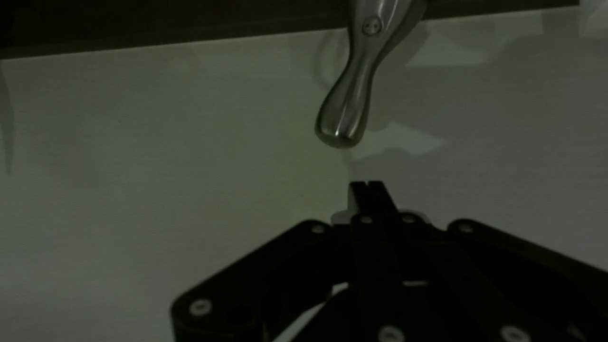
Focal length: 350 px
Is there a handle in view? Answer: Yep
